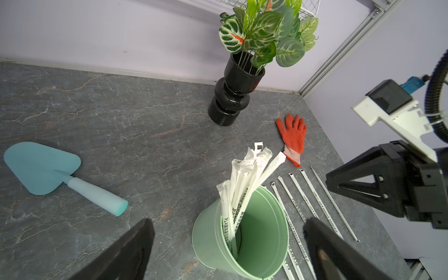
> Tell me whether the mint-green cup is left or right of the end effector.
right
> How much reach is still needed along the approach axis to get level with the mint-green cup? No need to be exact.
10 cm
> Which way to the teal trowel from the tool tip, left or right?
left
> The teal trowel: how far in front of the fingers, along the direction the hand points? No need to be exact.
16 cm
